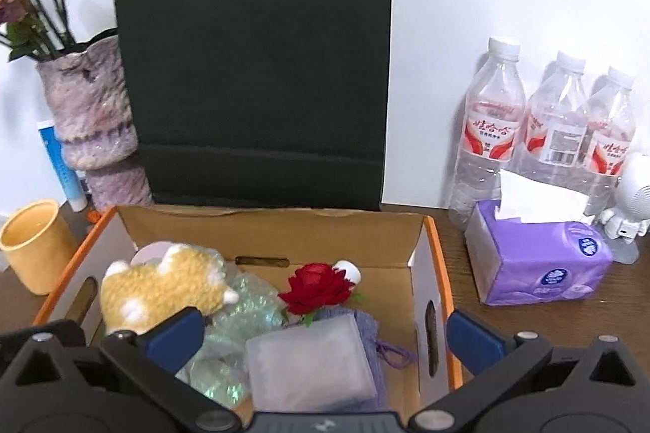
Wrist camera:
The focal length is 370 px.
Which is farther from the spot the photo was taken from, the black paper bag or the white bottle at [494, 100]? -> The white bottle is further.
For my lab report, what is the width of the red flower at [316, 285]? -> About 3.7 centimetres, judging by the image.
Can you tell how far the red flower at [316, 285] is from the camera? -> Depth: 28.8 centimetres.
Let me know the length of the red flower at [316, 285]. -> Approximately 5.5 centimetres.
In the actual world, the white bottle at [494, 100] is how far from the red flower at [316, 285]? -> About 24.7 centimetres, straight-line.
